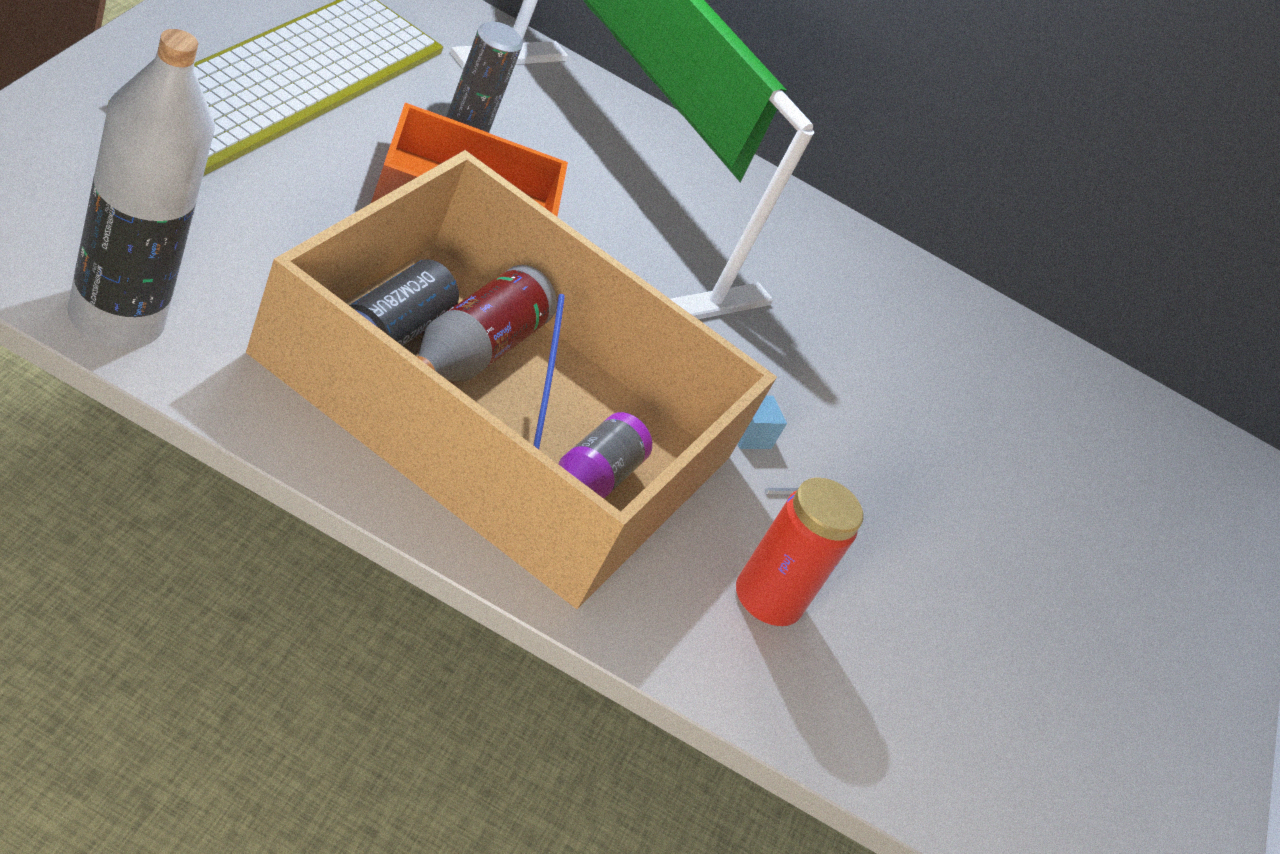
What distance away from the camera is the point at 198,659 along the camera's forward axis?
7.816 feet

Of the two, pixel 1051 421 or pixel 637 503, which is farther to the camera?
pixel 1051 421

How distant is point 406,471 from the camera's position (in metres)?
1.584

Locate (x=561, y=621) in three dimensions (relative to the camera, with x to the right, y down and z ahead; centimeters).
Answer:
(-7.0, 17.4, 153.6)

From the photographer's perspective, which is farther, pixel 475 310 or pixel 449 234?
pixel 449 234

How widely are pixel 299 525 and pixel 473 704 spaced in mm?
391

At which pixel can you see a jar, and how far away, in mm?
[799, 551], 1557 mm

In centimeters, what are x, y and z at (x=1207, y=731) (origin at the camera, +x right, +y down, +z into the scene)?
(57.9, 31.1, 175.5)

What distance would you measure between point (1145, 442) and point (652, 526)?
0.757 meters

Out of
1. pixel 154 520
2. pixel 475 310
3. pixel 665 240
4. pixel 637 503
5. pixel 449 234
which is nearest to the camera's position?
pixel 637 503

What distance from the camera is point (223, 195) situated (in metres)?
1.768

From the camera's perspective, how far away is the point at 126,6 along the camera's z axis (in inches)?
132.38

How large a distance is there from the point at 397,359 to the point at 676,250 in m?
0.556

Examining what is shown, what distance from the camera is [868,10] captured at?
2.046 meters

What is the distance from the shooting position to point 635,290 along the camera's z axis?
1726mm

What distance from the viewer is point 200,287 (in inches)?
65.41

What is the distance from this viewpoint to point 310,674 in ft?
7.985

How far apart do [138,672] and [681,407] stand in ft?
3.232
